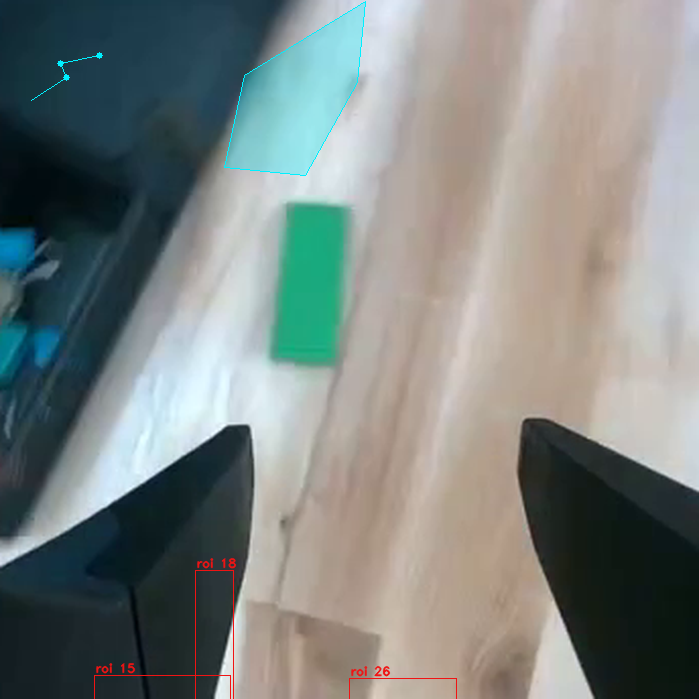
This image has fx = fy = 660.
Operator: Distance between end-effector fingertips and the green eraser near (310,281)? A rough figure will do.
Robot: 9 cm
